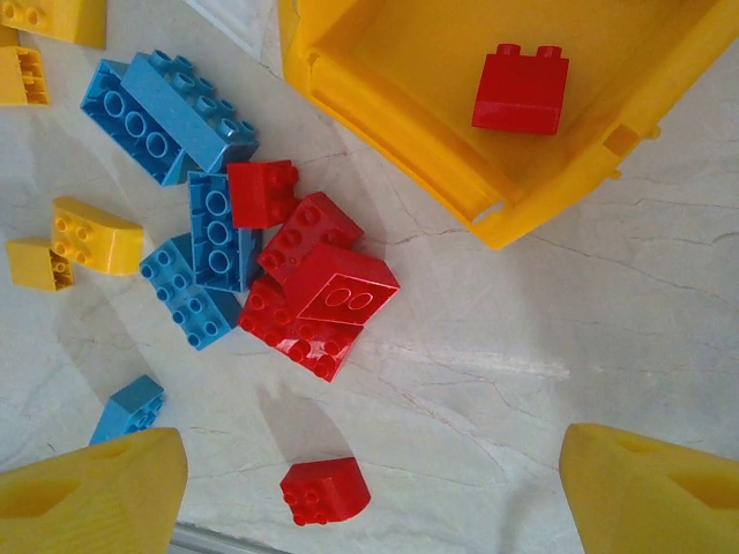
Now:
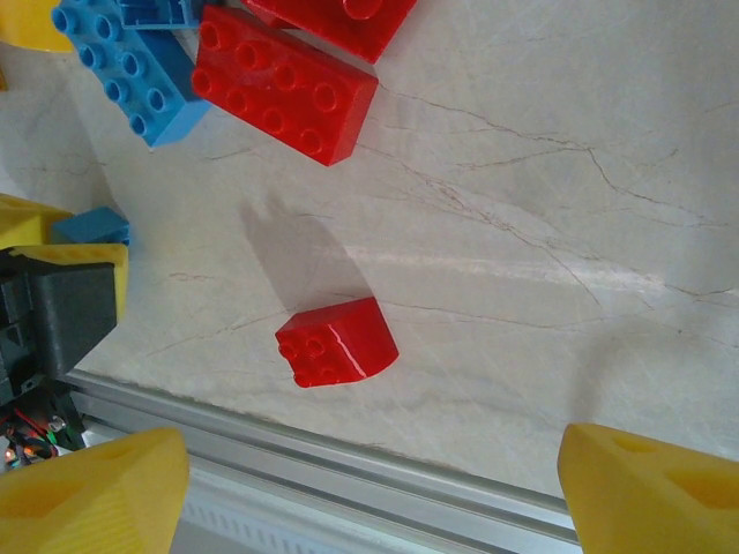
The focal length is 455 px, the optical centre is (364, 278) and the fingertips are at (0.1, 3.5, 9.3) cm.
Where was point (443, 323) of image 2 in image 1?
[403, 478]
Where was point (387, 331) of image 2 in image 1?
[363, 482]
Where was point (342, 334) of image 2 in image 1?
[332, 487]
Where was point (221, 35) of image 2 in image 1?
[264, 301]
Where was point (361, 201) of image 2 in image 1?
[348, 395]
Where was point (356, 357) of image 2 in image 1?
[341, 503]
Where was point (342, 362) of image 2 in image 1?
[331, 508]
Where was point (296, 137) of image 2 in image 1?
[310, 366]
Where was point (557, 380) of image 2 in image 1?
[481, 521]
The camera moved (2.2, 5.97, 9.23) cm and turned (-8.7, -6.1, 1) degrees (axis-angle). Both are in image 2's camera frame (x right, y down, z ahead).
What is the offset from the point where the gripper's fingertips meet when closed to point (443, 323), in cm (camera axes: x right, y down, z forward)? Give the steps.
Same point in image 1: (403, 478)
Lens distortion: small
Corrected for the turn = (403, 478) rotated by (8.7, 6.1, -1) degrees = (452, 401)
Shift in y = 401 - 323 = 78 px
Pixels from centre = 401 - 278 = 123 px
Depth = (focal length * move down - pixels from centre * move ahead) / shift = (455 * 5.97 - 123 * 9.23) / 78 = (2716.35 - 1135.29) / 78 = 1581.06 / 78 = 20.3 cm
Right of the camera = (x - centre x) * depth / focal length = (443 - 364) * 20.3 / 455 = 3.5 cm
Down from the camera = (y - centre y) * depth / focal length = (323 - 278) * 20.3 / 455 = 2.0 cm
Offset = (right, down, depth) - fingertips = (3.5, 2.0, 20.3) - (0.1, 3.5, 9.3) = (3.4, -1.5, 11.0) cm
Is that point where the fingertips would close? no
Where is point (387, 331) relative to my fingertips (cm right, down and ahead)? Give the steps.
Same point in image 1: (363, 482)
Lens distortion: small
Corrected for the turn = (363, 482) rotated by (8.7, 6.1, -1) degrees = (413, 404)
Shift in y = 404 - 331 = 73 px
Pixels from centre = 404 - 278 = 126 px
Depth = (focal length * move down - pixels from centre * move ahead) / shift = (455 * 5.97 - 126 * 9.23) / 73 = (2716.35 - 1162.98) / 73 = 1553.37 / 73 = 21.3 cm
Right of the camera = (x - centre x) * depth / focal length = (387 - 364) * 21.3 / 455 = 1.1 cm
Down from the camera = (y - centre y) * depth / focal length = (331 - 278) * 21.3 / 455 = 2.5 cm
Offset = (right, down, depth) - fingertips = (1.1, 2.5, 21.3) - (0.1, 3.5, 9.3) = (1.0, -1.0, 12.0) cm
Is that point where the fingertips would close? no
